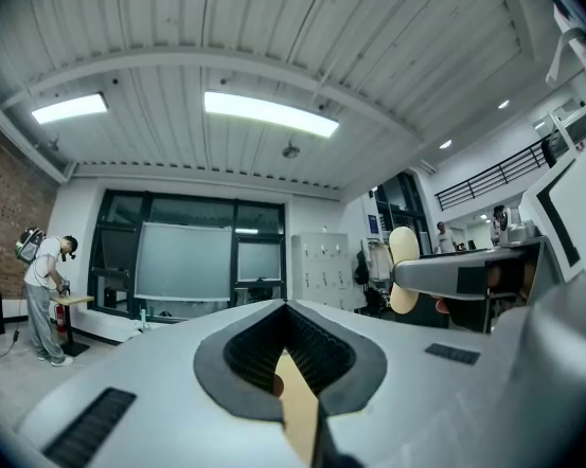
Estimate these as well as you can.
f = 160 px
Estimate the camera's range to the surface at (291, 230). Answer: 108.3 in.
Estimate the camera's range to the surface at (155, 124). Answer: 48.5 in.
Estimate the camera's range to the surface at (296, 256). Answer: 93.8 in.
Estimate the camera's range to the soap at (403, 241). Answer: 5.5 in.
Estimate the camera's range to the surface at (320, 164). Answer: 94.2 in.
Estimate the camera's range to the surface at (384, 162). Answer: 88.0 in.
